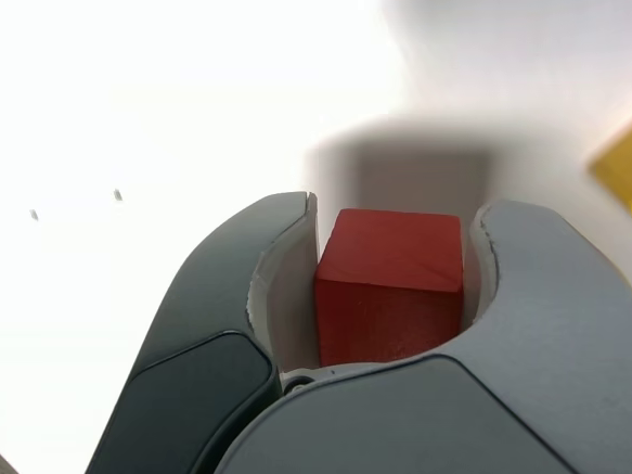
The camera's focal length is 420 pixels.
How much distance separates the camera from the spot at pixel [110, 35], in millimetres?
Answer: 177
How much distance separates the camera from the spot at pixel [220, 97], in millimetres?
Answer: 183
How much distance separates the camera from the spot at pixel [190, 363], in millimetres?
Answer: 70
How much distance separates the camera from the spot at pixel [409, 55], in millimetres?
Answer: 162
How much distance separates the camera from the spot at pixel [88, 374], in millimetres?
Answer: 303
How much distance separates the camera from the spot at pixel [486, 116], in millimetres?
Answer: 168
